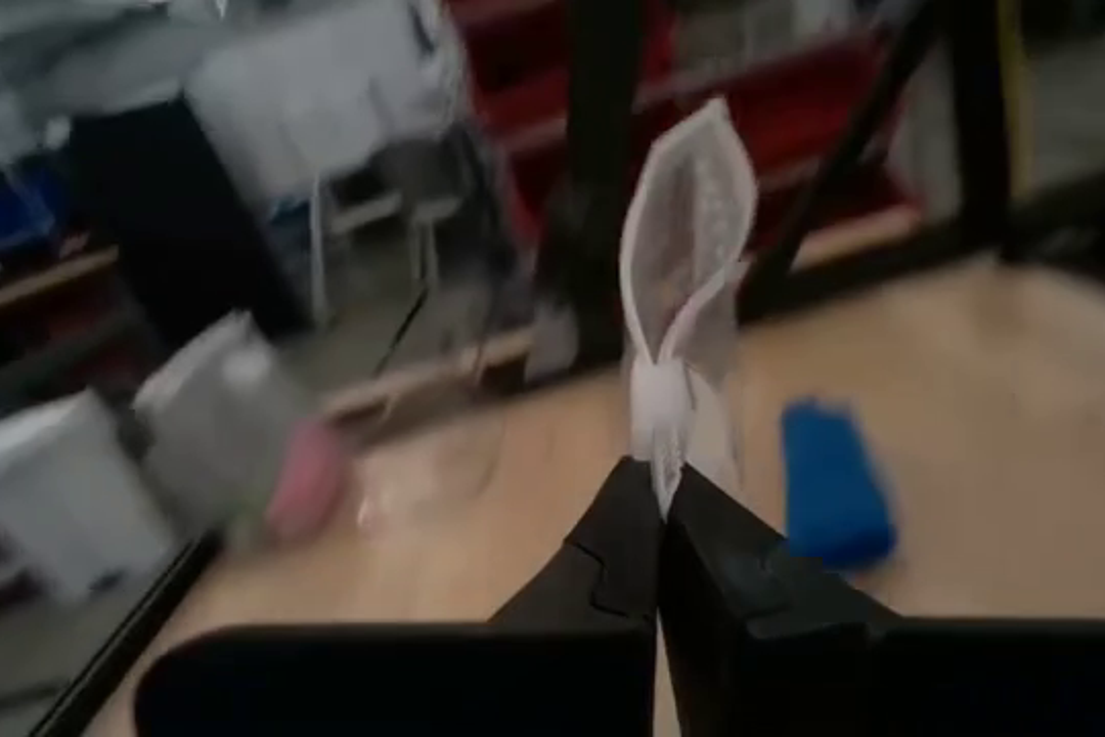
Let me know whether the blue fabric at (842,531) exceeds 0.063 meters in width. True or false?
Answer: False
